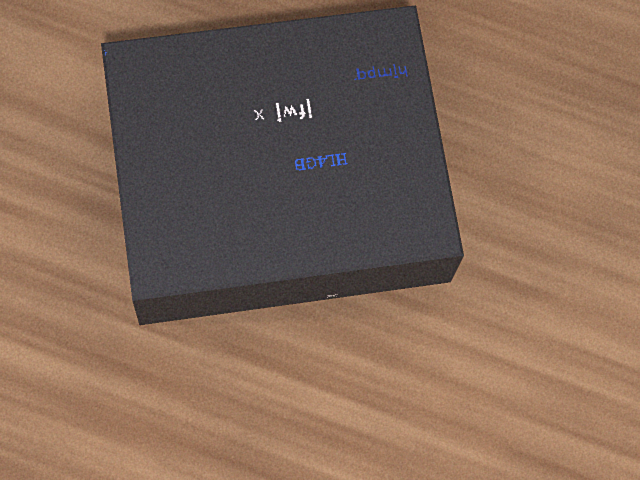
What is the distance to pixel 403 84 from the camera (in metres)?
0.390

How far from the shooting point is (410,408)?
0.392m

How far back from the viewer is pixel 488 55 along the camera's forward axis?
0.424 m

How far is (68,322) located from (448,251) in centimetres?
10.4

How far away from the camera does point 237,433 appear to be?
1.272ft

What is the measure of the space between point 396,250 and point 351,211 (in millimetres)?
16

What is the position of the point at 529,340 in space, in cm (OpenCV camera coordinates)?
(5.7, 2.7, 39.9)

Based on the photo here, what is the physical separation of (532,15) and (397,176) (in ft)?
0.261

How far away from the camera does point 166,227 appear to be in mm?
375

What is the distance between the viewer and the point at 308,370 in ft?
1.292

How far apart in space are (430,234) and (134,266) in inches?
3.01

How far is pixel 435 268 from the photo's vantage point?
385 millimetres

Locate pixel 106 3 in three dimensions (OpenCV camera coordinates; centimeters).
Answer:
(-6.2, -6.9, 42.3)

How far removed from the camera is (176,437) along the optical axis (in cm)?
38.7

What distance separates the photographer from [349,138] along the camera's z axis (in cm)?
38.5

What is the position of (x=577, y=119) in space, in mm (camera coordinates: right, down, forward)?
(74, -35, 419)

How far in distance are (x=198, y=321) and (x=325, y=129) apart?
6.3 centimetres
